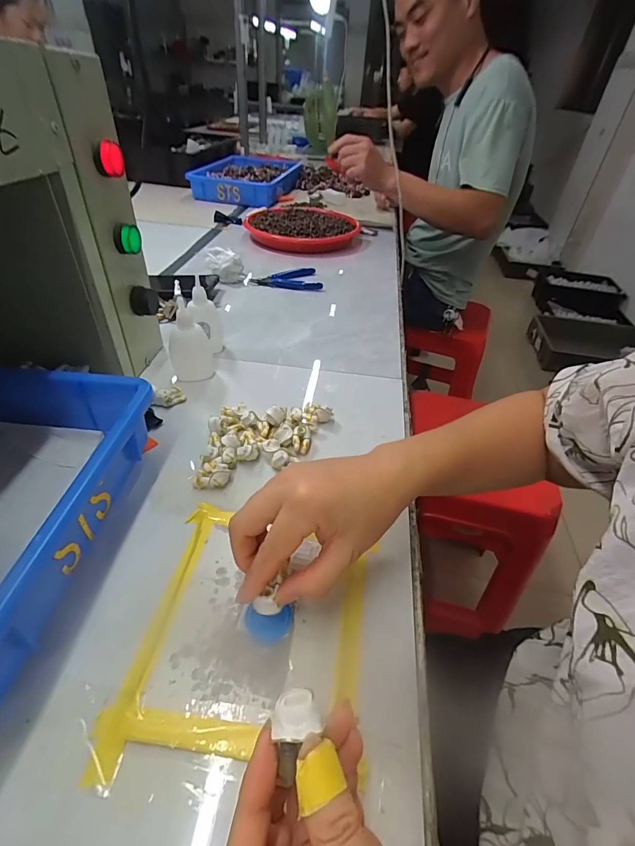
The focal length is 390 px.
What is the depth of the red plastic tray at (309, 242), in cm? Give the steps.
Edges: (243, 225), (360, 233)
Real size across the line of sight ≈ 26.6 cm
Size in pixels = √((360 - 243)² + (233 - 225)²) = 117 px
Depth = focal length · real size / size in pixels = 390 · 26.6 / 117 = 88.7 cm
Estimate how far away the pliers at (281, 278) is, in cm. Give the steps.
Edges: (249, 283), (322, 283)
Real size across the line of sight ≈ 13.0 cm
Size in pixels = 322 - 249 = 73 px
Depth = focal length · real size / size in pixels = 390 · 13.0 / 73 = 69.5 cm
